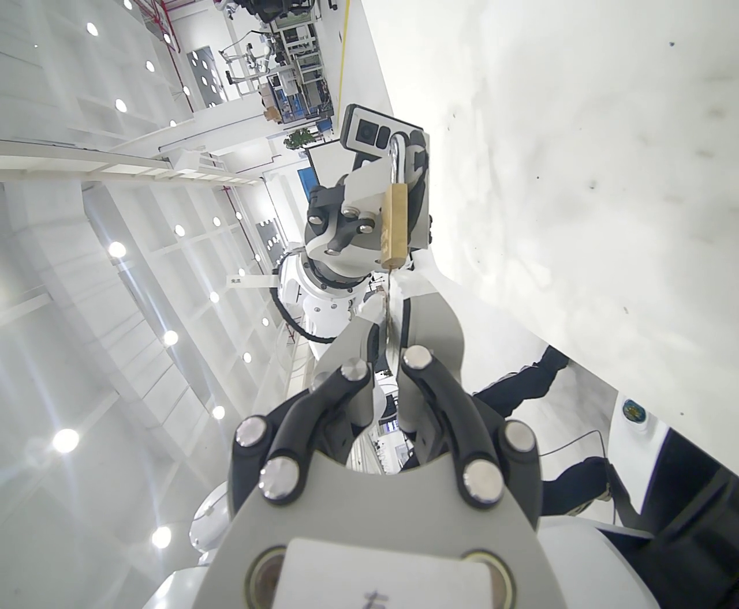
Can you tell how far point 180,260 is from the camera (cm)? 418.6 centimeters
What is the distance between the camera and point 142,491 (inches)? 103.2 inches
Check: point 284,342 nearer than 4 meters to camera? No
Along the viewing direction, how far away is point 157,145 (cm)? 379.8 centimeters
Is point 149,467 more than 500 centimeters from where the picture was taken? No
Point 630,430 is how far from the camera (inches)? 23.0 inches
